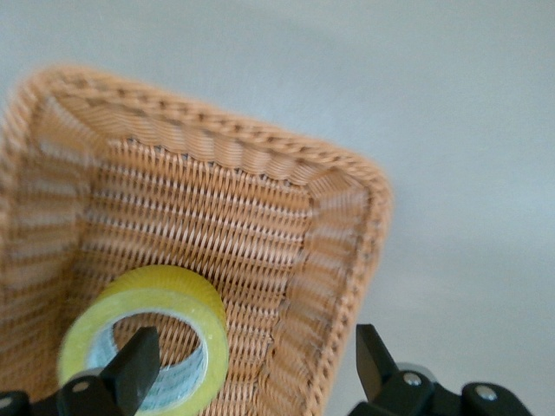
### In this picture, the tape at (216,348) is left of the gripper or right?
left

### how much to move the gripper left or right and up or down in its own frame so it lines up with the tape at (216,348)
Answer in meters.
left by 0.03, then down by 0.04

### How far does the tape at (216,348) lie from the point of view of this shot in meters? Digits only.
0.23

